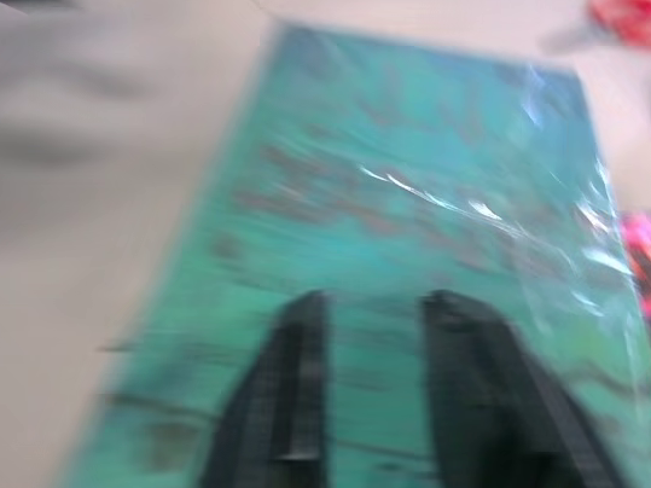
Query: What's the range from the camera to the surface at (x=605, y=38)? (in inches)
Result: 16.1
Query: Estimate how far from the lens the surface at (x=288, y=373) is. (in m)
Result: 0.070
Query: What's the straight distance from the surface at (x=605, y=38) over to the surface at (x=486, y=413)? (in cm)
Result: 45.5
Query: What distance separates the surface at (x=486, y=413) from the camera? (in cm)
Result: 6.6
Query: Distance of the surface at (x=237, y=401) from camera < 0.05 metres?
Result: no
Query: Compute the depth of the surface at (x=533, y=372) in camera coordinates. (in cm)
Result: 6.9
